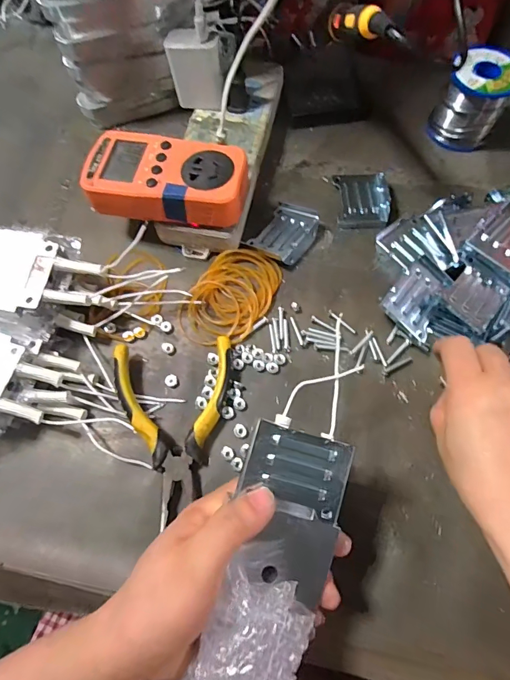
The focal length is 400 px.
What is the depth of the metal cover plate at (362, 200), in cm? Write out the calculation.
Opposite edges: (340, 200), (392, 200)
True span ≈ 4.9 cm
Apparent span = 392 - 340 = 52 px
Distance from the camera = focal length * true span / apparent span = 400 * 4.9 / 52 = 37.7 cm
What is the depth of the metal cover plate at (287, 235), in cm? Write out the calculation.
Opposite edges: (310, 210), (269, 256)
True span ≈ 5.6 cm
Apparent span = sqrt((310 - 269)^2 + (256 - 210)^2) = 62 px
Distance from the camera = focal length * true span / apparent span = 400 * 5.6 / 62 = 36.1 cm
